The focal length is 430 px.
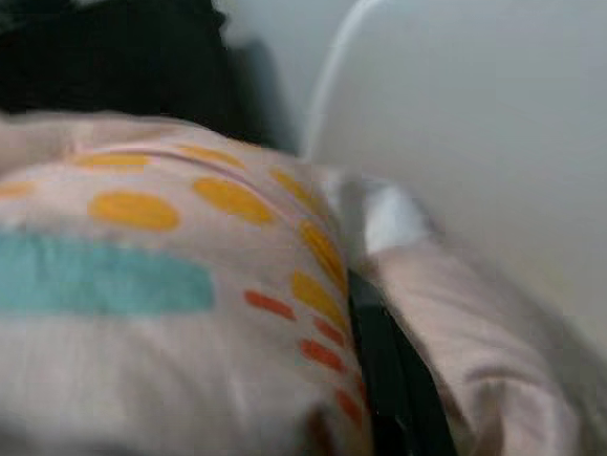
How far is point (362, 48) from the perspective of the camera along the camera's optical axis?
1.253 feet

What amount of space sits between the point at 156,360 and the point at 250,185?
0.146 ft

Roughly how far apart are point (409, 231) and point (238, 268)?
72 millimetres

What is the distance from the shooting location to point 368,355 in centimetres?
7.5

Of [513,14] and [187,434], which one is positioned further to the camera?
[513,14]

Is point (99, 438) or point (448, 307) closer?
point (99, 438)

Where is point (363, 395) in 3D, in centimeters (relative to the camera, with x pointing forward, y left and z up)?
(7.0, -1.0, -2.8)

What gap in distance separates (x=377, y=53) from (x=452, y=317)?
1.087ft

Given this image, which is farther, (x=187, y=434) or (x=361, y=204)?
(x=361, y=204)

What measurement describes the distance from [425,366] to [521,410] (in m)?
0.020

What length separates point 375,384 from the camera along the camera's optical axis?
71mm

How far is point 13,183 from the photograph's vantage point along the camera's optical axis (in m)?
0.076

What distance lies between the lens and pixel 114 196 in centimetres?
7.4

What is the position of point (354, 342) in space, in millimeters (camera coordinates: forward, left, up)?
(79, -10, -21)

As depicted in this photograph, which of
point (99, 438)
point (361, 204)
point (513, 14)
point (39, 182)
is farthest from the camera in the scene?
point (513, 14)

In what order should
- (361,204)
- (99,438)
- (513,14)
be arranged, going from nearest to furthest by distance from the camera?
(99,438)
(361,204)
(513,14)

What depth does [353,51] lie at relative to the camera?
385 millimetres

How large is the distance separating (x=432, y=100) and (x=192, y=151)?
0.302 meters

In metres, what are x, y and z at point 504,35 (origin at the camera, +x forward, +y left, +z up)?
(0.307, -0.145, 0.139)

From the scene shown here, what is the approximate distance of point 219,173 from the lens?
9.3 cm

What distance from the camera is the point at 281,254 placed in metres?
0.078

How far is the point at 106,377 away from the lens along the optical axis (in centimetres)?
5.8
